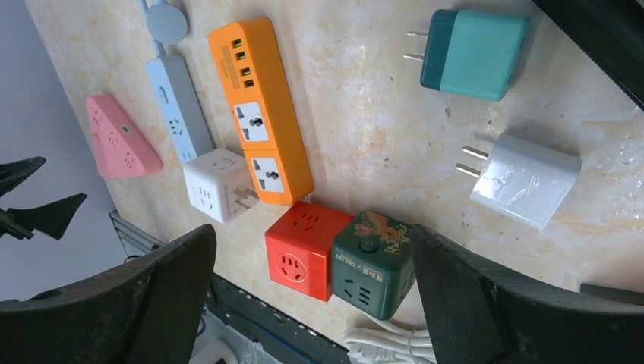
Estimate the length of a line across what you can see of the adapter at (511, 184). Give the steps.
True size ≈ 4.2 cm
Edges: (500, 212), (529, 141)
Size in pixels = √((529 − 500)² + (212 − 141)²) = 77 px
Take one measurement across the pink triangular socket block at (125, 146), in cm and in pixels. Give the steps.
True size ≈ 11.0 cm
Edges: (118, 104), (131, 176)
Size in pixels = √((131 − 118)² + (176 − 104)²) = 73 px
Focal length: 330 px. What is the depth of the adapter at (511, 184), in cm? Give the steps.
Distance = focal length × true size / size in pixels = 330 × 4.2 / 77 = 18.0 cm
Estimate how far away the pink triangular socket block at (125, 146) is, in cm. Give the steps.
Distance = focal length × true size / size in pixels = 330 × 11.0 / 73 = 49.7 cm
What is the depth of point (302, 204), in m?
0.310
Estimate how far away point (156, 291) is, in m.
0.093
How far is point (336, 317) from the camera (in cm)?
38.7
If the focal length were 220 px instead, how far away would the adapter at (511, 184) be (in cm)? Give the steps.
Distance = focal length × true size / size in pixels = 220 × 4.2 / 77 = 12.0 cm
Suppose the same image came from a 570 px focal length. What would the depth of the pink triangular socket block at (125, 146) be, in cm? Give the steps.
Distance = focal length × true size / size in pixels = 570 × 11.0 / 73 = 85.9 cm
